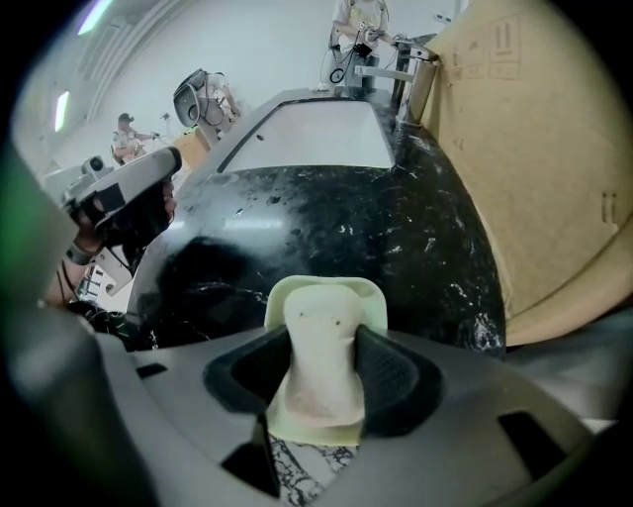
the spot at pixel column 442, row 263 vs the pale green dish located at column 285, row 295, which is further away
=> The spot at pixel column 442, row 263.
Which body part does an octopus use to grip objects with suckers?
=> An octopus uses its arms, which are lined with suckers, to grip objects.
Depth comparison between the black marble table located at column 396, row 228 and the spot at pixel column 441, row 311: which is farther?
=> The black marble table located at column 396, row 228.
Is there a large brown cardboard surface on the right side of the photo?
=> Yes, a large brown cardboard surface is visible on the right side.
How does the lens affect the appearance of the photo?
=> Fisheye distortion with dark corners
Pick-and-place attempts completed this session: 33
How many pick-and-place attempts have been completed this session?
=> A total of 33 pick-and-place attempts have been completed this session.
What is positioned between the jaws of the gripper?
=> A pale, cream-coloured object
